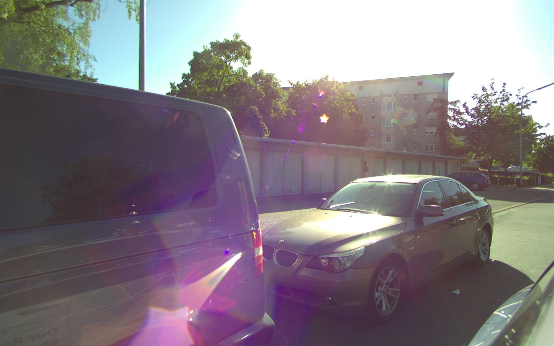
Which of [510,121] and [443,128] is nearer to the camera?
[510,121]

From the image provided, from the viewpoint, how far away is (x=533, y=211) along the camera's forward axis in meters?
10.7

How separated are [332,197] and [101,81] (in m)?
3.94

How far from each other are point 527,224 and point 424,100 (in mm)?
43862

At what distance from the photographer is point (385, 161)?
21159 millimetres

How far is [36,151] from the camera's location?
46.9 inches

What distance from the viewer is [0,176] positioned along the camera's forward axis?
1093mm

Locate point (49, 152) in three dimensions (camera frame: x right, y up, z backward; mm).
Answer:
(-964, 73, -1233)

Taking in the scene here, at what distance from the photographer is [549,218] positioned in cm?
907

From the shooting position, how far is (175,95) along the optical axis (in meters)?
1.64

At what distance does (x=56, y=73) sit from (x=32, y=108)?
0.79 feet

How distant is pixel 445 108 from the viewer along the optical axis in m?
40.5

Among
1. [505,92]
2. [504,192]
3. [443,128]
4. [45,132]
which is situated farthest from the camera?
[443,128]

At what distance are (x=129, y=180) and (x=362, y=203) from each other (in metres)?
4.47

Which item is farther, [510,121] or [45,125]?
[510,121]

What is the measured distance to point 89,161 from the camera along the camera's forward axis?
4.40ft

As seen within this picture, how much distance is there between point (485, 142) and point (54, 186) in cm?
4107

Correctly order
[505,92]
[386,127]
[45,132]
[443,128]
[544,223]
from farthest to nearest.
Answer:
[386,127], [443,128], [505,92], [544,223], [45,132]

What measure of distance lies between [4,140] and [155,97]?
0.64 meters

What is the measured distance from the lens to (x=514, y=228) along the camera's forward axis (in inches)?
297

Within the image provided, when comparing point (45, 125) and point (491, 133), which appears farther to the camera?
point (491, 133)

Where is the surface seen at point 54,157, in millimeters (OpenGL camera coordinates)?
(-974, 53, -1274)

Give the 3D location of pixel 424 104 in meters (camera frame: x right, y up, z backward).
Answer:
(24.50, 10.19, -46.55)
